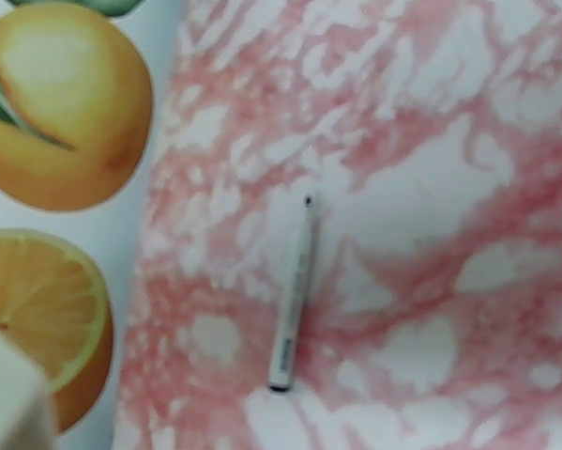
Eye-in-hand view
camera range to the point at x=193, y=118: 659 millimeters
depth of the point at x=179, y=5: 858 millimeters
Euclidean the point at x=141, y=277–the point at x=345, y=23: 370 millimeters
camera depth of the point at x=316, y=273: 431 millimeters
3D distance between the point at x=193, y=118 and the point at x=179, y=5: 289 millimeters
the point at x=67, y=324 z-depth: 742 millimeters
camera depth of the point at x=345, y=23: 463 millimeters
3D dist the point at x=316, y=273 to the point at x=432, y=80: 151 millimeters
